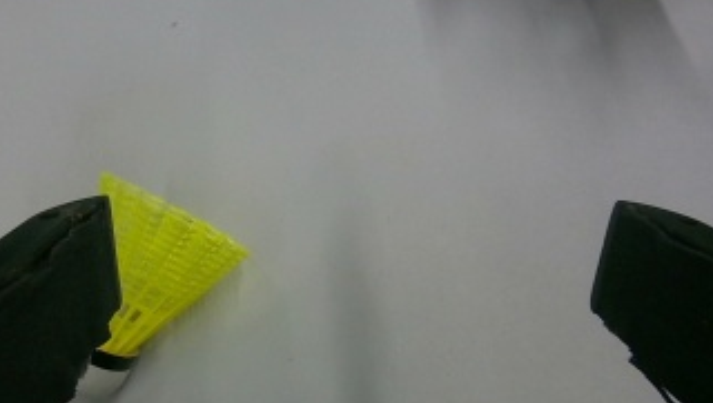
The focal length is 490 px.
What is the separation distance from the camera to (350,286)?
0.678 ft

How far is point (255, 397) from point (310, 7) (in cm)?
20.7

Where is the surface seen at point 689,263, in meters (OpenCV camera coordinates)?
(0.049, 0.009, 0.076)

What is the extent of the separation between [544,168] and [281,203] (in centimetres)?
12.4

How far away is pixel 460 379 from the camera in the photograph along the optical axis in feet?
0.633

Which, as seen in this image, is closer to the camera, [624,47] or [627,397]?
[627,397]

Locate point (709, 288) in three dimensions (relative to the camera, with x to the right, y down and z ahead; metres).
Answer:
(0.050, 0.012, 0.073)

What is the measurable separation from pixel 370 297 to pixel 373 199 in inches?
1.79

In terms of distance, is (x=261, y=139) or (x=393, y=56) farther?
(x=393, y=56)

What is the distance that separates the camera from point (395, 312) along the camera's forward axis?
20.3cm

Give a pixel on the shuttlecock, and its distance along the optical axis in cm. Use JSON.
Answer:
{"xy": [165, 266], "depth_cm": 16.7}

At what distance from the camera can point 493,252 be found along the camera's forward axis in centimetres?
21.6

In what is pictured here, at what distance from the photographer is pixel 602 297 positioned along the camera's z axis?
9.4cm

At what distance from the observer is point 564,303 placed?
208 mm

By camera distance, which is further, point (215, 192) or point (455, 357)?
point (215, 192)

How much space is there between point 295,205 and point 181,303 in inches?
2.64

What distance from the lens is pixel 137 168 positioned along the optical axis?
226 mm

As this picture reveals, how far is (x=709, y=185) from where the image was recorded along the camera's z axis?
234 millimetres
